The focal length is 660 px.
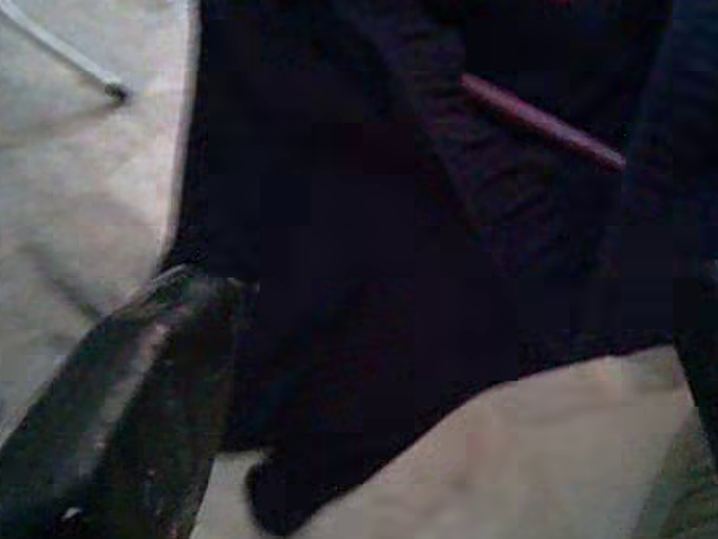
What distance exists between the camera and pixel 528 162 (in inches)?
7.84

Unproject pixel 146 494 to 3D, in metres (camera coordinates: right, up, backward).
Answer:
(-0.021, -0.023, -0.069)

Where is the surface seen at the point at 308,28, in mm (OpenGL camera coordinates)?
(-16, 79, -213)

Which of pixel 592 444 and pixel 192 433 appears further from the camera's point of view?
pixel 592 444

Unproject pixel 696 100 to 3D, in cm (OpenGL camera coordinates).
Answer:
(8.2, 4.1, -15.1)

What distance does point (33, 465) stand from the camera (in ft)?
0.197

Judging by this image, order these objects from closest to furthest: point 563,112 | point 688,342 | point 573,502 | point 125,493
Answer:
1. point 125,493
2. point 688,342
3. point 563,112
4. point 573,502

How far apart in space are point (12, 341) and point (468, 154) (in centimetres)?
82.4

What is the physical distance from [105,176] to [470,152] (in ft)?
2.956

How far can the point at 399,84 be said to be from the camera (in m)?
0.203

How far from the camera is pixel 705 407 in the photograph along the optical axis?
0.090 meters

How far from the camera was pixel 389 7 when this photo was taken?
0.204 meters

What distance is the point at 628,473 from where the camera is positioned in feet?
2.856

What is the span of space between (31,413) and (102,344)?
1.0 centimetres

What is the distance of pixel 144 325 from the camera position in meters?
0.075

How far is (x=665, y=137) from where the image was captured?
156mm

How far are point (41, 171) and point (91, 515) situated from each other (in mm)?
1036

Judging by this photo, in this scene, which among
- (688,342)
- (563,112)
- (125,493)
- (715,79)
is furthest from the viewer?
(563,112)

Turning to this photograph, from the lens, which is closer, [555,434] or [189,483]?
[189,483]

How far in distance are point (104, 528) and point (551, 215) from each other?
162 millimetres

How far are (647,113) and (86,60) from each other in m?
1.140

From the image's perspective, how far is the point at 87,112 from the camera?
41.65 inches

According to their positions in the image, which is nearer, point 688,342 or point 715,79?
point 688,342
